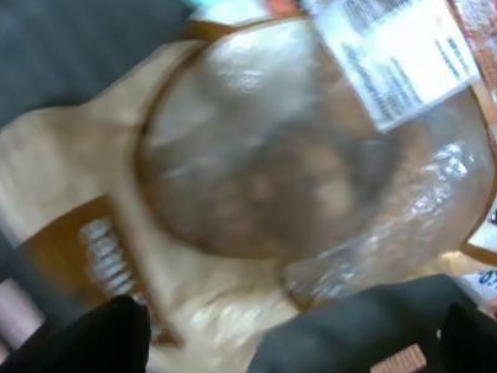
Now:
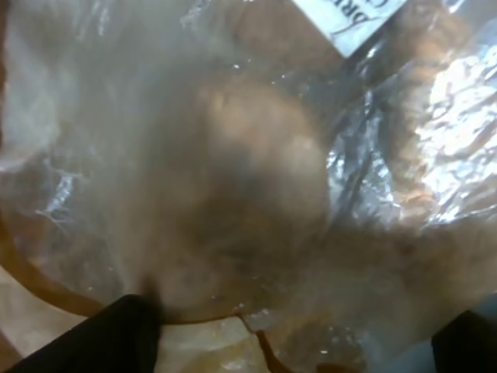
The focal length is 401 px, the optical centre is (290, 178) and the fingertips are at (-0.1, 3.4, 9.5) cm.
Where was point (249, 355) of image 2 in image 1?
[274, 282]
